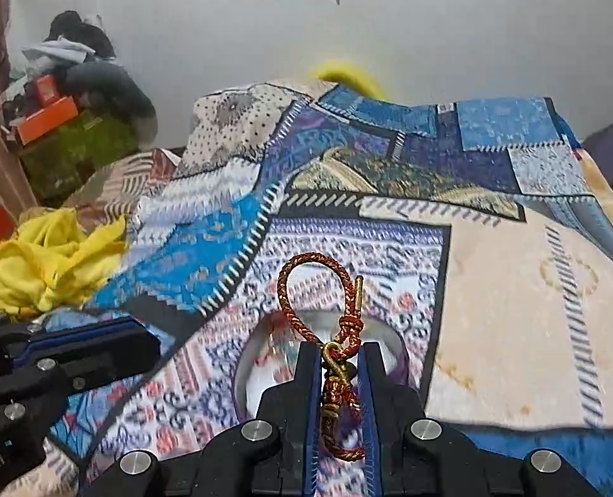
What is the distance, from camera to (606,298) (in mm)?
232

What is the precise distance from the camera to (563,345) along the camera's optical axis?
0.208 m

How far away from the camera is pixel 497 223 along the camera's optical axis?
0.331 meters

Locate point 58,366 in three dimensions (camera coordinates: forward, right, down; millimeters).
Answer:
(106, -83, 38)

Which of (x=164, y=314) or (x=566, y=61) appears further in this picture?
(x=566, y=61)

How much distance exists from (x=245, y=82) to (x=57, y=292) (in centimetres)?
125.5

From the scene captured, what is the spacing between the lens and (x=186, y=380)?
23.3cm

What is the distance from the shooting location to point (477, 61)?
122.6cm

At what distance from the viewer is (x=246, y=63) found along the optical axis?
1.474m

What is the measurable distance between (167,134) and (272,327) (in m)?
1.770

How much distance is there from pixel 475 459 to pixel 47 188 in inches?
77.31

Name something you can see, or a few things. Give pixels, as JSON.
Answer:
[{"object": "red-and-gold braided bracelet", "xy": [326, 297]}]

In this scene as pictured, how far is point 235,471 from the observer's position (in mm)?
64

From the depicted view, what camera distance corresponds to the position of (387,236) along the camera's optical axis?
0.338 m

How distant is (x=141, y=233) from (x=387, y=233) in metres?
0.459

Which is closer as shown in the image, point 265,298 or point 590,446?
point 590,446

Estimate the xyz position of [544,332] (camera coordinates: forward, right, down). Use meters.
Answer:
(0.222, 0.159, 0.056)
